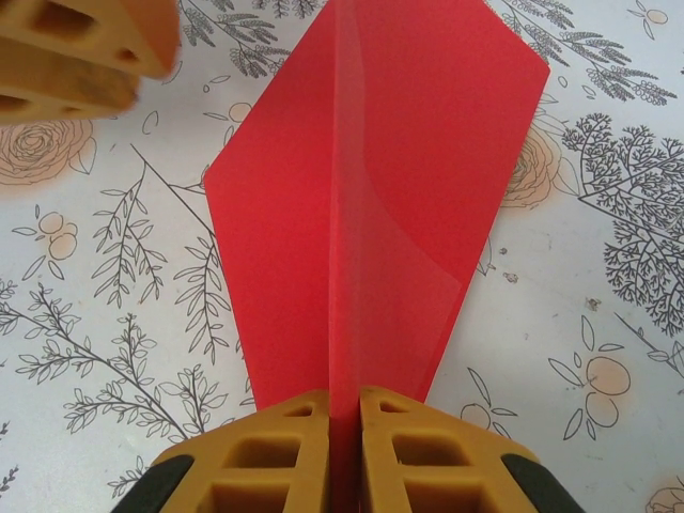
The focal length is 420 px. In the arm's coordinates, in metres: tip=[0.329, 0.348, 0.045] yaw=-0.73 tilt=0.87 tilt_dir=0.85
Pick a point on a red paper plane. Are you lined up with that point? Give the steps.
Red paper plane: pixel (363, 192)
Where the gripper would land if it went straight down: (345, 409)
Error right in the picture ≈ 0.005 m
Error up in the picture ≈ 0.065 m
Picture right, in the arm's axes = (cos(yaw), sin(yaw)) = (cos(-0.73), sin(-0.73)) = (0.745, -0.667)
Picture up, in the arm's axes = (-sin(yaw), cos(yaw)) = (0.667, 0.745)
Move = error right · picture right + error up · picture up = 0.005 · (0.745, -0.667) + 0.065 · (0.667, 0.745) = (0.047, 0.045) m
Goal = tip + move = (0.329, 0.348) + (0.047, 0.045) = (0.376, 0.393) m
Distance to move = √(0.047² + 0.045²) = 0.065 m
Lined up (within 0.02 m)? 0.065 ≥ 0.02, so no
